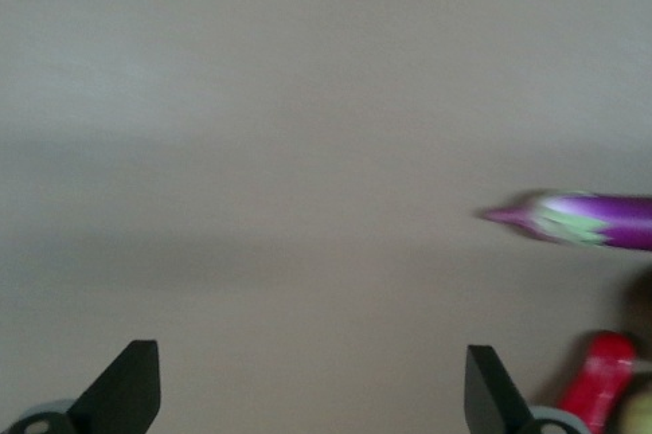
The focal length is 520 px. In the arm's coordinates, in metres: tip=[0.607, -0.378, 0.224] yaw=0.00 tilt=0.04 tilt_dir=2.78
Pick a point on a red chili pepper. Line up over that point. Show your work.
Red chili pepper: at (600, 383)
Where the gripper would land: (342, 238)
Offset right in the picture ≈ 0.180 m
Offset up in the picture ≈ -0.102 m
Picture right, in the arm's axes = (cos(yaw), sin(yaw)) = (cos(0.00), sin(0.00)) = (1.000, 0.000)
Picture up, in the arm's axes = (-sin(yaw), cos(yaw)) = (0.000, 1.000)
Move = offset right × picture right + offset up × picture up = 0.180 × (1.000, 0.000) + (-0.102) × (0.000, 1.000) = (0.180, -0.102) m
Target = tip + move = (0.607, -0.378) + (0.180, -0.102) = (0.787, -0.480) m
Length of the move = √(0.180² + (-0.102)²) = 0.207 m
Lined up to begin with (within 0.02 m)? 0.207 ≥ 0.02, so no
